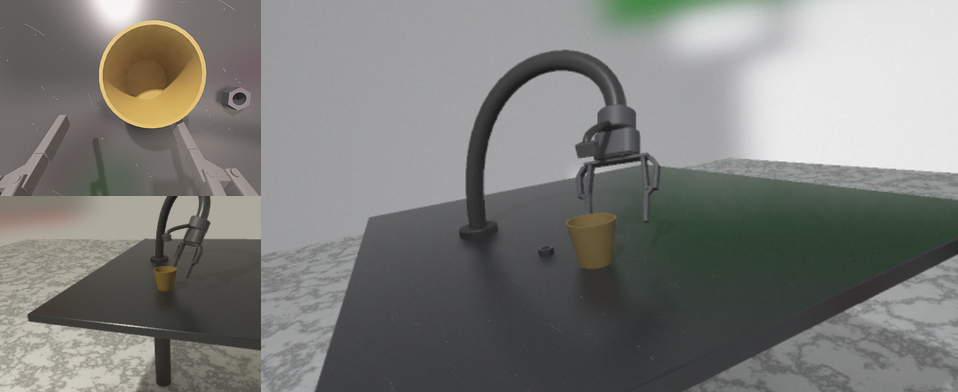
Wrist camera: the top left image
For my depth test, please say which of the cup at (152,73) and the spot at (136,34) is the farther object.
cup at (152,73)
Estimate the camera's range to the spot at (88,11). I need it in cm. Just the number.
17
As seen in the photo, which lies farther from the camera: the nut at (241,99) or the spot at (64,163)?
spot at (64,163)
is the spot at (115,67) further away than 6 centimetres from cam
yes
